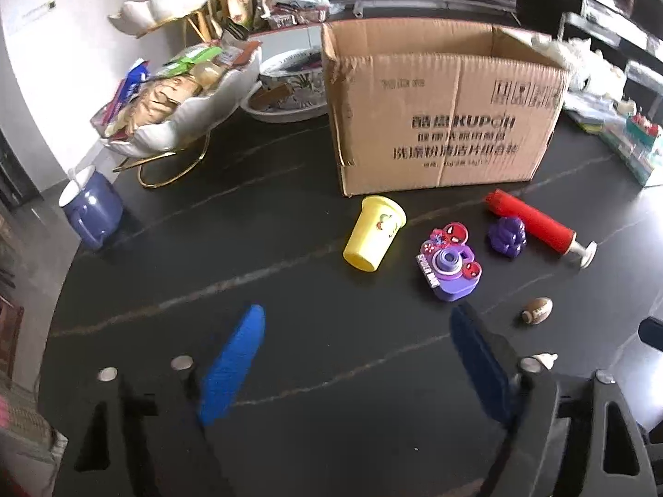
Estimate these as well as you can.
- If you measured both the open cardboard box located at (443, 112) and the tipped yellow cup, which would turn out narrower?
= tipped yellow cup
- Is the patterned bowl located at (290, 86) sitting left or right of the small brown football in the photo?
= left
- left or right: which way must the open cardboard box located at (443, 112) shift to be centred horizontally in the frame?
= left
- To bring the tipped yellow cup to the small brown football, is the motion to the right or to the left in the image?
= right
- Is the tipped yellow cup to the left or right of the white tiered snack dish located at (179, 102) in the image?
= right
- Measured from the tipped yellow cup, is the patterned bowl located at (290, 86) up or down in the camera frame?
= up
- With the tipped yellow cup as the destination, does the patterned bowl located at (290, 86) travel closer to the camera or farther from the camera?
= closer
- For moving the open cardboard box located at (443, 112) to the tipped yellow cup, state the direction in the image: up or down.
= down
